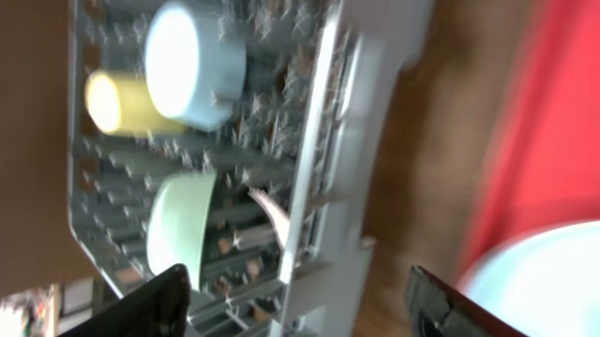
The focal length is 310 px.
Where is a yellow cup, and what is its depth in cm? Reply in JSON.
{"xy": [126, 116], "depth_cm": 31.0}
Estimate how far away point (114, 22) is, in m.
0.485
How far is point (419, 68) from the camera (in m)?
0.232
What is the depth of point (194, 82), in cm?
26.2
